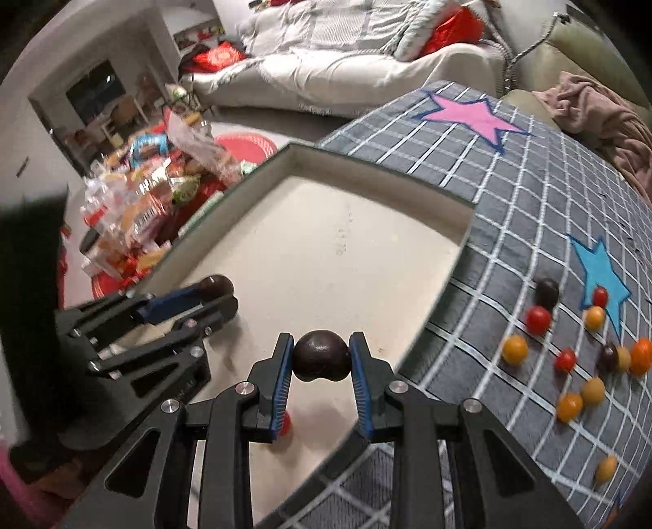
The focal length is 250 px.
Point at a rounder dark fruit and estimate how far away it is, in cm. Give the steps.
Location: (322, 355)
Opposite edges: (321, 330), (322, 378)
Apparent size = √((322 - 321)² + (378 - 330)²) = 48 px
True size ≈ 2.2 cm
Depth = focal length · true size / apparent size = 250 · 2.2 / 48 = 11.5 cm
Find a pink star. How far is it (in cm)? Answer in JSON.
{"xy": [473, 114], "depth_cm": 30.4}
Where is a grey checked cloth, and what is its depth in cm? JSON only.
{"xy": [489, 212], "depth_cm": 20.1}
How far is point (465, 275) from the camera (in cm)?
17.7
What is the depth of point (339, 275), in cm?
19.4
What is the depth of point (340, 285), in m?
0.190
